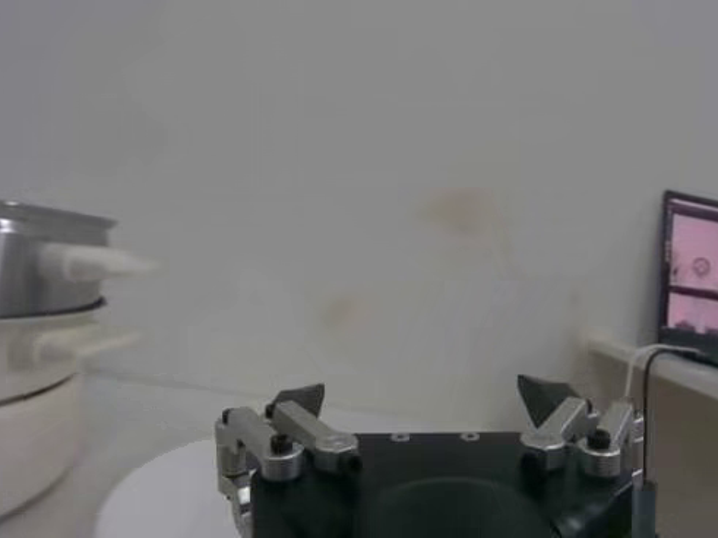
The z-distance from the camera to the point at (404, 471) is 14.4 centimetres.
Along the camera's viewing axis, the point at (571, 208) is 76.5 centimetres out.
Straight-line distance, the point at (594, 301) to the point at (571, 208): 16.0 centimetres.
Seen from the camera, the point at (107, 272) lies at a depth of 36.2 centimetres.
